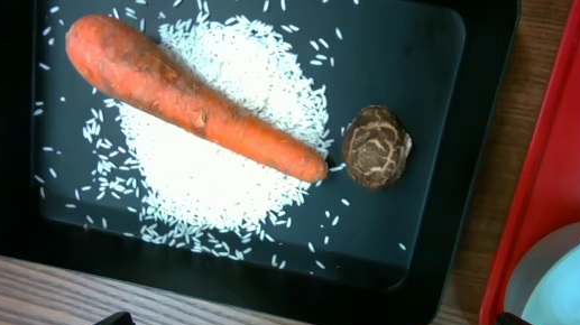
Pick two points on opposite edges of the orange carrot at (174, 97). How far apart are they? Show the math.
Real size ≈ 13.0 cm
Endpoints: (71, 29), (293, 177)
Apparent size = √((293 − 71)² + (177 − 29)²) = 267 px
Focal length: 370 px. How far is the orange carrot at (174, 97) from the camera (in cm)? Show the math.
Distance from the camera = focal length × real size / apparent size = 370 × 13.0 / 267 = 18.0 cm
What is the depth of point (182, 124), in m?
0.189
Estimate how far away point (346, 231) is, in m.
0.220
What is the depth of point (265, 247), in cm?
22.6
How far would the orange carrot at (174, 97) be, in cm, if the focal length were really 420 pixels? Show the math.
Distance from the camera = focal length × real size / apparent size = 420 × 13.0 / 267 = 20.4 cm
